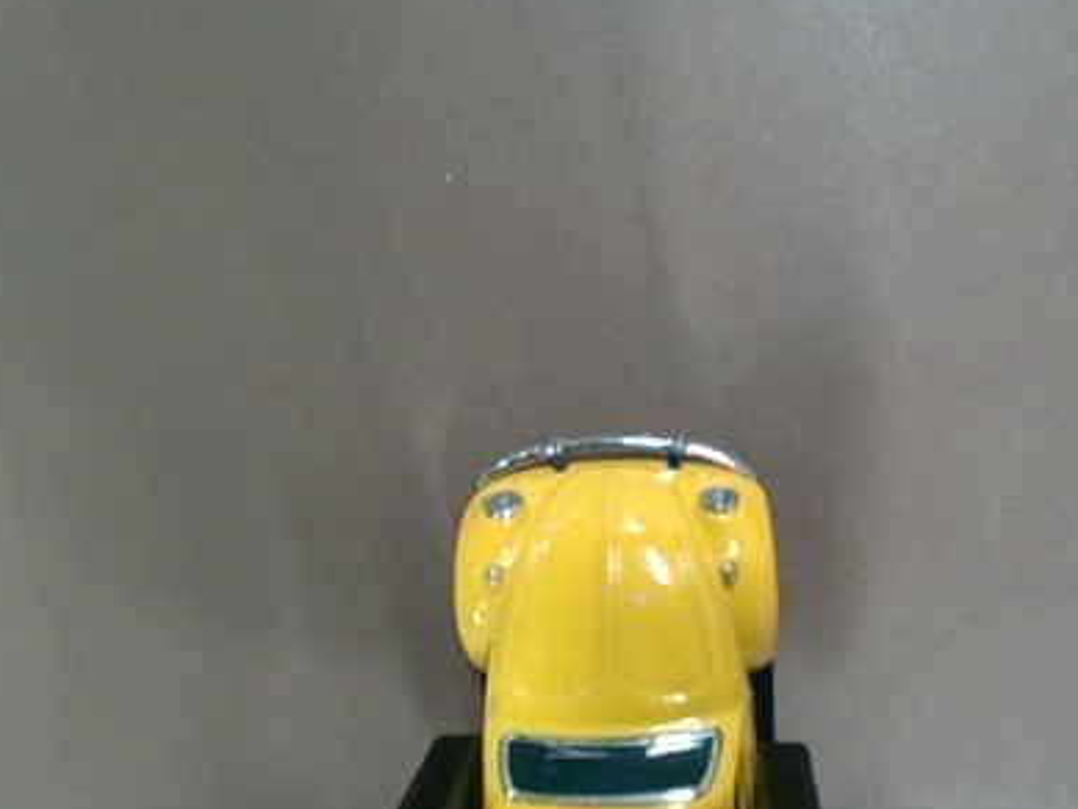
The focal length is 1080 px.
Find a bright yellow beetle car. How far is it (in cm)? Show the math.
Position in the image: (613, 552)
Endpoints: (483, 759), (755, 748)
Span in the image = √((755 - 483)² + (759 - 748)²) = 272 px
Physical span ≈ 3.5 cm
Depth = focal length · physical span / span in the image = 1080 · 3.5 / 272 = 13.9 cm
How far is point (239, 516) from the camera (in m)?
0.168
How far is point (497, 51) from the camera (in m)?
0.162
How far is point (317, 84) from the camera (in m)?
0.162
